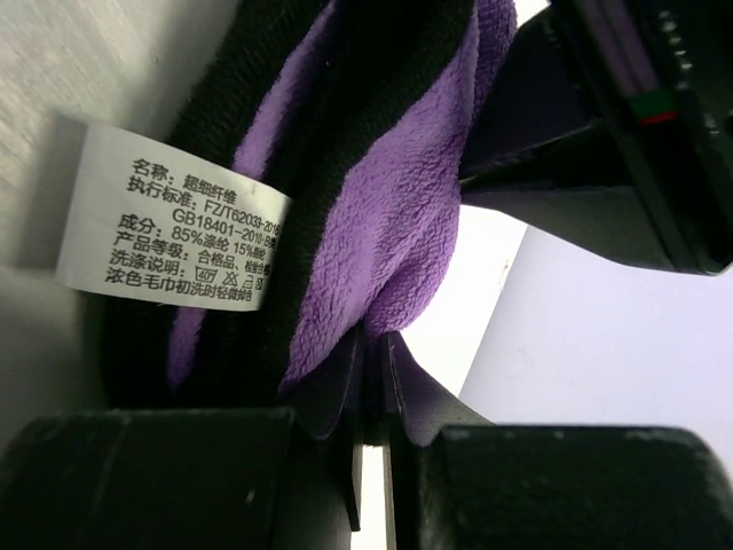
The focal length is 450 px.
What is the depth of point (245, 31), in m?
0.068
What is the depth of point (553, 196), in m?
0.094
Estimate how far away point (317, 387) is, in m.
0.091
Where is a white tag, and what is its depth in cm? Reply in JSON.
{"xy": [168, 228], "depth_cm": 6.4}
